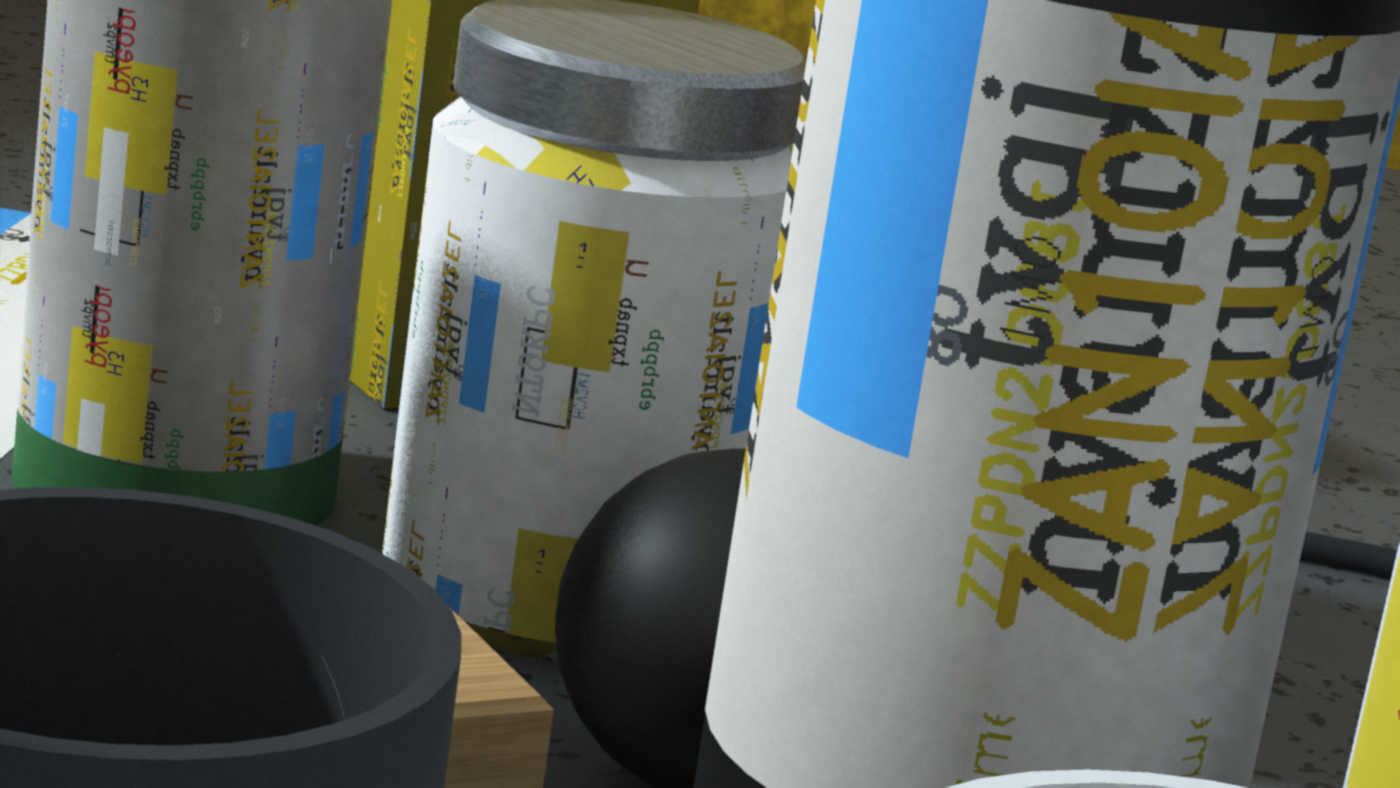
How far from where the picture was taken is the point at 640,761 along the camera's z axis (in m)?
0.457

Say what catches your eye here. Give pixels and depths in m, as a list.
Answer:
- jar [581,285]: 0.493 m

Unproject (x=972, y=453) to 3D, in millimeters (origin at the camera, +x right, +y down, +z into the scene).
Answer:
(33, 7, 361)

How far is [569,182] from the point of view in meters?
0.489

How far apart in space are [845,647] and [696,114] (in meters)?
0.140

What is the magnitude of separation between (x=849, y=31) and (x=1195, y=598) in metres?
0.083

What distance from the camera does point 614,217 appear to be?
489mm

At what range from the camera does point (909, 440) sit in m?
0.364

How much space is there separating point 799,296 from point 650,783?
0.384 feet

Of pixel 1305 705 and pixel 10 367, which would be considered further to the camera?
pixel 10 367

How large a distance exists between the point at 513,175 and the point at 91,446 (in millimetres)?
105

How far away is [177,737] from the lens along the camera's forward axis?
341 mm

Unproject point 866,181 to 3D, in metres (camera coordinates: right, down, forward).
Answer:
(0.021, -0.026, 0.363)

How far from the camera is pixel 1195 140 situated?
0.347 m

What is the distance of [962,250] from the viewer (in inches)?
14.00

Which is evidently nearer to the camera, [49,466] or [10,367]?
[49,466]

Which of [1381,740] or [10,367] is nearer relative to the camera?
[1381,740]

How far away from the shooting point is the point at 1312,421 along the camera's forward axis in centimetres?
37.5
